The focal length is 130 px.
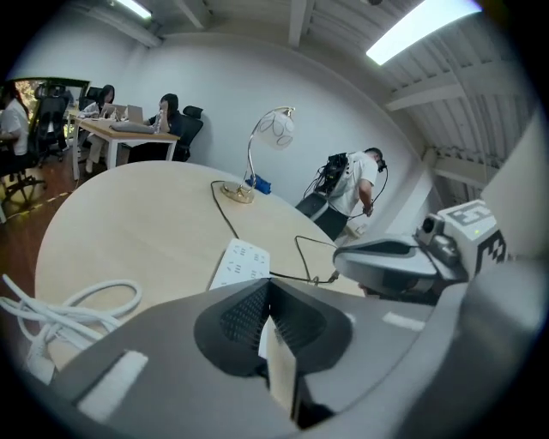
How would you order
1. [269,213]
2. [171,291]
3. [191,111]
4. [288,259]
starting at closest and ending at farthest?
[171,291]
[288,259]
[269,213]
[191,111]

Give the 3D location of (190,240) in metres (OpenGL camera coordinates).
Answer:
(-0.161, -0.044, -0.228)

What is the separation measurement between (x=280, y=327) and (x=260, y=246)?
0.808 feet

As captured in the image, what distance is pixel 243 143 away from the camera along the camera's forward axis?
153.0 centimetres

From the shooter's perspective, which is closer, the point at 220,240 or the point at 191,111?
the point at 220,240

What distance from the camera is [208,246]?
24.2cm

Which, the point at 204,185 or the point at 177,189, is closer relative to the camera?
the point at 177,189

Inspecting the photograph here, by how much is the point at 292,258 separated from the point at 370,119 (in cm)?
219.2

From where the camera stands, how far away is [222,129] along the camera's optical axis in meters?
1.45

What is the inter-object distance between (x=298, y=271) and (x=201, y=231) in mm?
252

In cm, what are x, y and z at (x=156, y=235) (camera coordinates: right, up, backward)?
(-21.1, -3.2, -19.0)

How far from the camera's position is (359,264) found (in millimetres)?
100

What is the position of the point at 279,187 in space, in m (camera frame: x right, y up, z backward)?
(0.096, 0.424, -1.759)

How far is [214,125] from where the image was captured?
55.76 inches

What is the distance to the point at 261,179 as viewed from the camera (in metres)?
0.76

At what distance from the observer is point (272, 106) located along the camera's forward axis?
1318 mm

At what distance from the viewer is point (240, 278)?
188 millimetres

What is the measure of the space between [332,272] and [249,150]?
1.809 feet

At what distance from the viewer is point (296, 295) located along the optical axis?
7.2 centimetres

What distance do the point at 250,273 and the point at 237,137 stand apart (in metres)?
1.77

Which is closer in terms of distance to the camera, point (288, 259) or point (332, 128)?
point (288, 259)

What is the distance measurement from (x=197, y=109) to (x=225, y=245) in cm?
198.9

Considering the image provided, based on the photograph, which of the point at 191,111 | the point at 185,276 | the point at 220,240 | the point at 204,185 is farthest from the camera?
the point at 191,111
